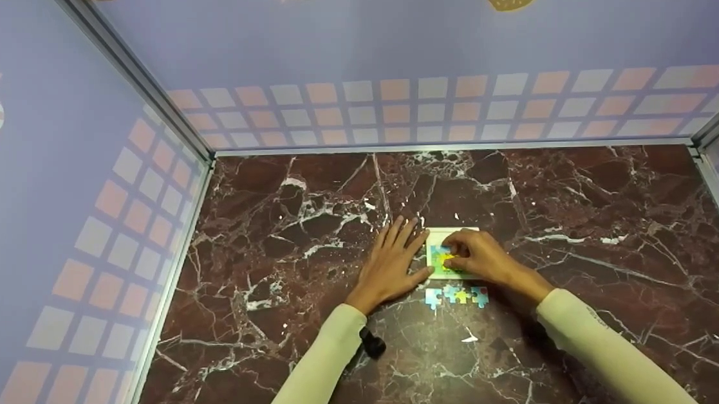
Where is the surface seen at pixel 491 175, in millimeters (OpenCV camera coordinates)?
(300, -60, 754)

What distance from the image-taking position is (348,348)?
0.546 m

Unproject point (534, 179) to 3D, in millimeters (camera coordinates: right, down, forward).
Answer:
(389, -50, 735)

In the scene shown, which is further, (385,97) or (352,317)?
(385,97)

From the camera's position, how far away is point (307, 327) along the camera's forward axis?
0.637 m

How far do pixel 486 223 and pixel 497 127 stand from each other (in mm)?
245

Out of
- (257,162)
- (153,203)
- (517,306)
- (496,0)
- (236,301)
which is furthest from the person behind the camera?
(257,162)

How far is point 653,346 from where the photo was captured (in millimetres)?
543

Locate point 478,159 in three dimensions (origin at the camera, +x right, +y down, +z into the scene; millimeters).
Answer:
(279, -99, 780)

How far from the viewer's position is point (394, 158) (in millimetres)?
811

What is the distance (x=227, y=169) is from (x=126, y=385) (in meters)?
0.497

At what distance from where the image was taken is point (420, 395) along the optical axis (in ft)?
1.828

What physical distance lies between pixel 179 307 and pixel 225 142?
16.72 inches

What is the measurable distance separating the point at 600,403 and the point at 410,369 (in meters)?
0.305

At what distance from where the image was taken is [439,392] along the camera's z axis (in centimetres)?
55.4

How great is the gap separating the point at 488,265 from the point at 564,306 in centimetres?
12.6

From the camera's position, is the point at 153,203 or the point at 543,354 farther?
the point at 153,203

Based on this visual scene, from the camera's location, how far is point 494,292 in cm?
62.4

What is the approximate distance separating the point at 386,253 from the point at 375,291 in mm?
80

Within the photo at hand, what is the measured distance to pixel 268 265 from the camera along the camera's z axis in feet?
2.350

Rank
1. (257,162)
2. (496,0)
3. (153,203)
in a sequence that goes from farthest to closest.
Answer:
(257,162) > (153,203) > (496,0)

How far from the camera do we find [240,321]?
0.660 m

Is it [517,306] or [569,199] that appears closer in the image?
[517,306]
